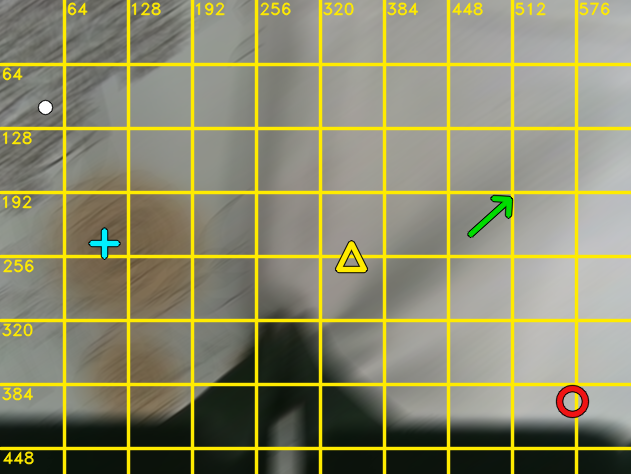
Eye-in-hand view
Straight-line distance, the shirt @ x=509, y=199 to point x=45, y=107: 5 inches.
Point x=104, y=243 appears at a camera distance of 6 inches.
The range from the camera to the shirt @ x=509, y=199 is 6 inches.
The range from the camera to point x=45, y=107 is 5 inches.
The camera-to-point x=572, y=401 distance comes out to 6 inches.
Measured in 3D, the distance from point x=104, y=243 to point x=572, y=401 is 6 inches.
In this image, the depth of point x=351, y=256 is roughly 6 inches.
